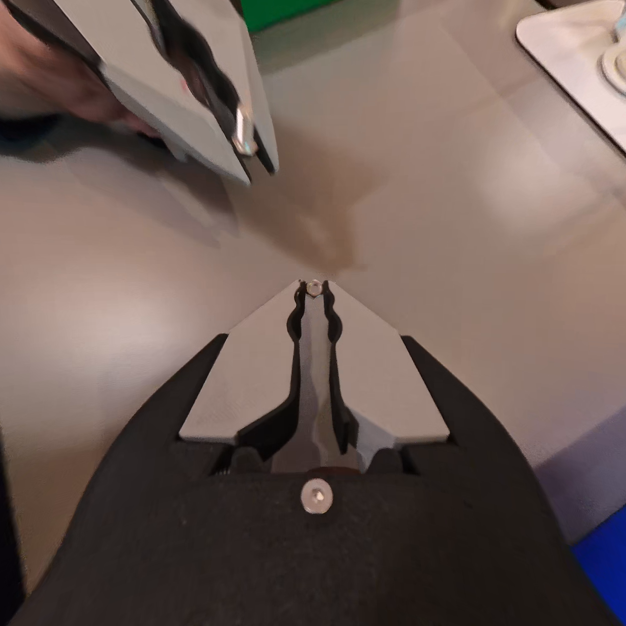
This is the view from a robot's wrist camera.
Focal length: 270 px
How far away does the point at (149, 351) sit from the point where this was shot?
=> 6.8 inches.
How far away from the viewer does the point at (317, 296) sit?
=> 7.2 inches.
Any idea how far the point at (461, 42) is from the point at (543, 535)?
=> 15.9 inches.
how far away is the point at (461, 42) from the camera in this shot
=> 10.7 inches.
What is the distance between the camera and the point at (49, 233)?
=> 7.6 inches.
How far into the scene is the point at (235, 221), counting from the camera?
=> 8.0 inches.
